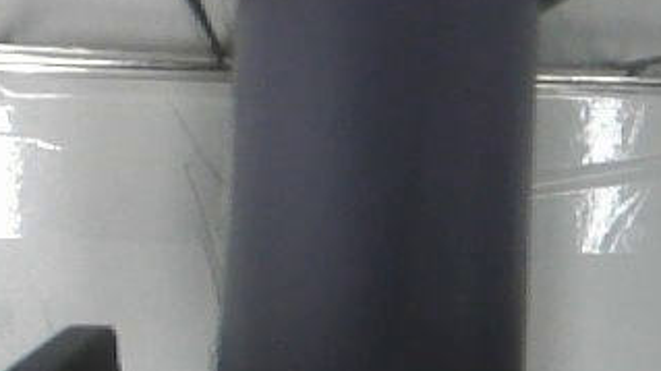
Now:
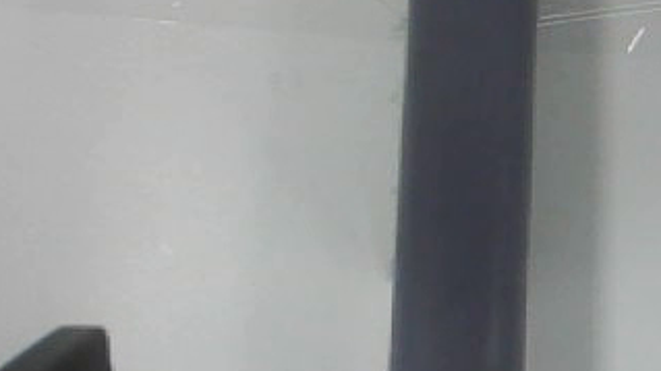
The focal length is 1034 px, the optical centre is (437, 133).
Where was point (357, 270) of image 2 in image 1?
out of view
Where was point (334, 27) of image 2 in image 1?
[108, 224]
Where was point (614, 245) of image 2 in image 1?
out of view
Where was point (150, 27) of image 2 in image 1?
out of view
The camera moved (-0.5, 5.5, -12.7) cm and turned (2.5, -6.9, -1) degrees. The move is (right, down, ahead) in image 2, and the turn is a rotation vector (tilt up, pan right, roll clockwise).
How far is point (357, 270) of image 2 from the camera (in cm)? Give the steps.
In image 1: out of view, so can't triangulate
Depth by eye ≈ 31.5 cm
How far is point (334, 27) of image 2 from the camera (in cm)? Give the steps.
In image 1: (108, 224)
Lens distortion: small
With the camera's turn undone = (108, 224) rotated by (-2.5, 6.9, 1) degrees = (238, 262)
Disparity in y = 262 - 27 = 235 px
Pixels from centre = 262 - 133 = 129 px
Depth = (focal length × move down - pixels from centre × move ahead) / disparity = (1034 × 5.5 - 129 × (-12.7)) / 235 = (5687 - (-1638.3)) / 235 = 7325.3 / 235 = 31.2 cm
